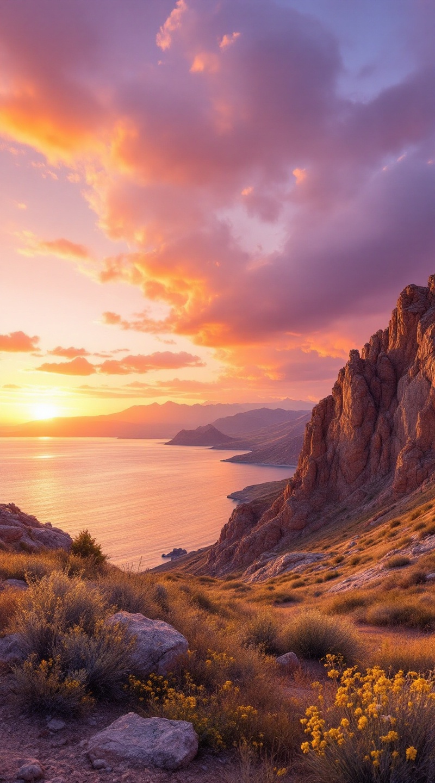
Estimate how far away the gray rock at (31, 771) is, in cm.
352.7
